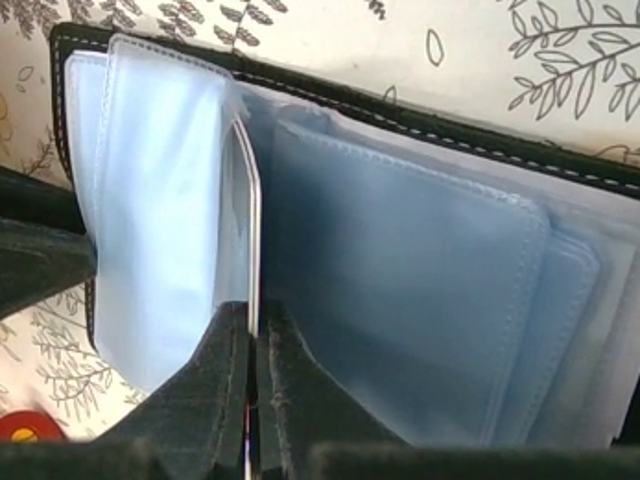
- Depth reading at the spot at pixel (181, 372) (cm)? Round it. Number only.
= 10
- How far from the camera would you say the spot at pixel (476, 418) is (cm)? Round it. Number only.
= 14
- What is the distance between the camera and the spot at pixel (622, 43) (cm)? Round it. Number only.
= 11
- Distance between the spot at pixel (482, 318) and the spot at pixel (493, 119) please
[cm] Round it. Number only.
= 4
